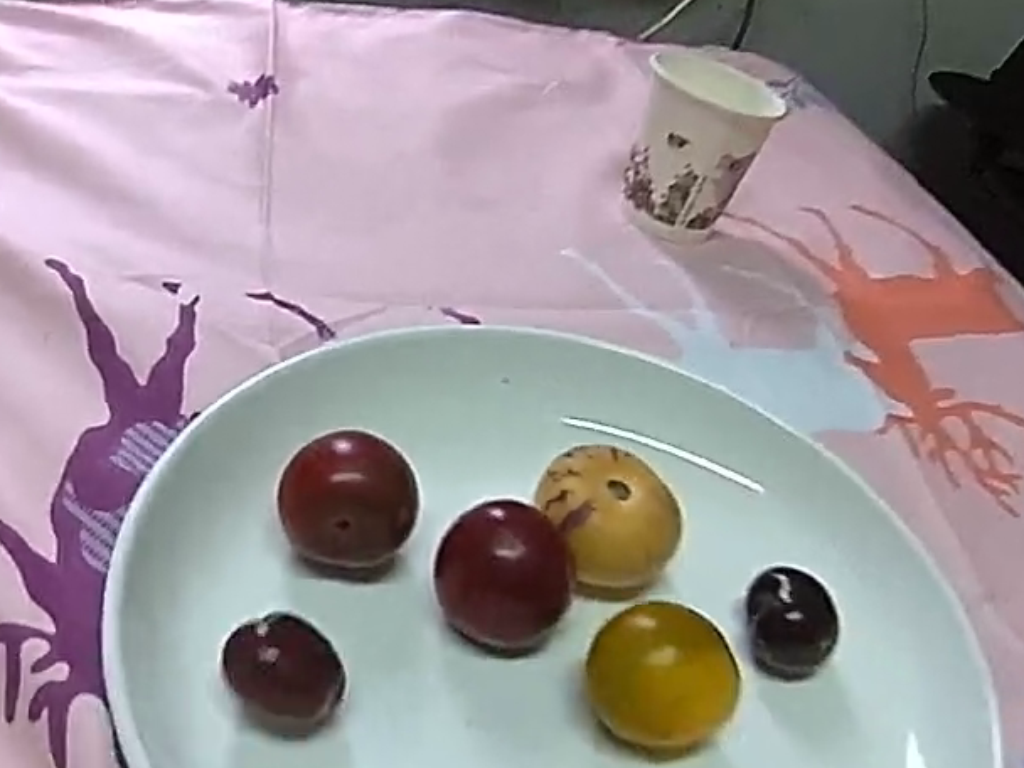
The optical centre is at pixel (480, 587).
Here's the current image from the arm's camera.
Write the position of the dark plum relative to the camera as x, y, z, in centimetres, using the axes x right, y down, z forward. -4.9, 3.5, 24.5
